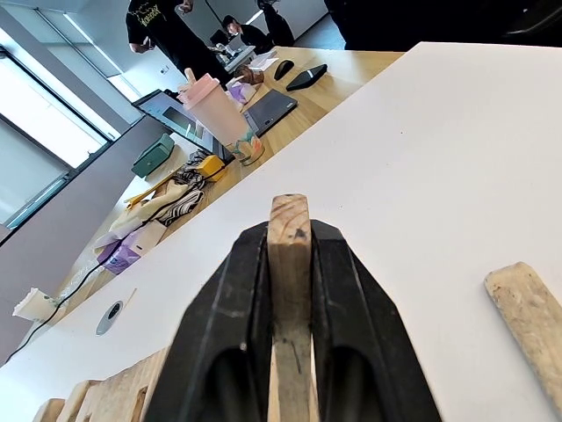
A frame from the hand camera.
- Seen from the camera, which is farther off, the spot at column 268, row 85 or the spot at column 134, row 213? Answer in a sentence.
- Of the spot at column 268, row 85 and the spot at column 134, row 213, the one farther from the camera is the spot at column 268, row 85.
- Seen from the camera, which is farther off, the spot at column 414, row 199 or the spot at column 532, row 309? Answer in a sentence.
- Of the spot at column 414, row 199 and the spot at column 532, row 309, the one farther from the camera is the spot at column 414, row 199.
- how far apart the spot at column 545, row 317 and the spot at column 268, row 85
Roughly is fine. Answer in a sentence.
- The straight-line distance between the spot at column 545, row 317 and the spot at column 268, row 85 is 106 cm.
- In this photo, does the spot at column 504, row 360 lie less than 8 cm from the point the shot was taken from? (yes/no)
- No.
